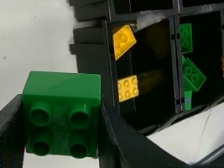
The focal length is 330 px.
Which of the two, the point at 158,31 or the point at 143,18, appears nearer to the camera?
the point at 143,18

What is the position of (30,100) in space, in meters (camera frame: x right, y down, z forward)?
(-0.032, 0.006, 0.126)

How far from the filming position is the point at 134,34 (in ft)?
1.589

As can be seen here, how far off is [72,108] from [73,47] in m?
0.299

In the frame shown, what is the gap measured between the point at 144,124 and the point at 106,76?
0.438ft

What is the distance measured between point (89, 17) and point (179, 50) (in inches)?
5.29

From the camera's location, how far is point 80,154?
5.37 inches

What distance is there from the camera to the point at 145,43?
1.583 ft

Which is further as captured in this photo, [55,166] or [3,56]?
[55,166]

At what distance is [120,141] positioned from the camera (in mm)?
95

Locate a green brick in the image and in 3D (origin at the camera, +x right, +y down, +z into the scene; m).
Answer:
[62,110], at (-0.019, 0.010, 0.128)

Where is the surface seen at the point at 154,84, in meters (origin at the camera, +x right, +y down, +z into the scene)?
(0.061, 0.000, 0.487)

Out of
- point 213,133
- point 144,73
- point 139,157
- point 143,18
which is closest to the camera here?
point 139,157

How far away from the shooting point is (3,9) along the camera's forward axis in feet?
1.182

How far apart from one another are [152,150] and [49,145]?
5.5cm

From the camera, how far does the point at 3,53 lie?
1.199 ft

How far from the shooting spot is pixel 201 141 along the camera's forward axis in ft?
2.106

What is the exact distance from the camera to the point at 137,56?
0.493 metres
